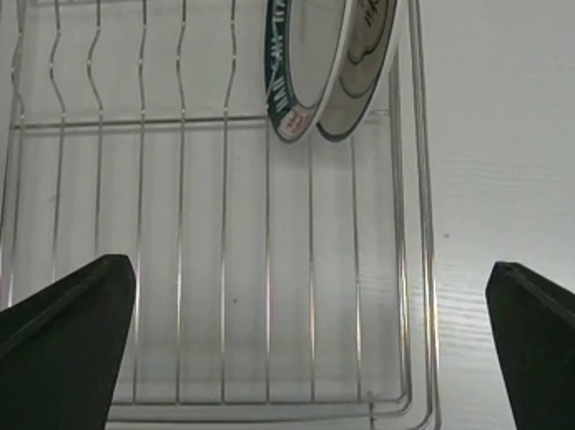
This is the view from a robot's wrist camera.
How long would a straight line from the spot at 63,224 to the spot at 261,35 be (m)?
Around 0.202 m
I want to know how far the spot at 9,274 is from the camera. [m]
Around 0.485 m
what depth is the spot at 42,249 at
[m]
Around 0.484 m
How far is the spot at 454,336 from me, looking through this camera (m)?
Around 0.440 m
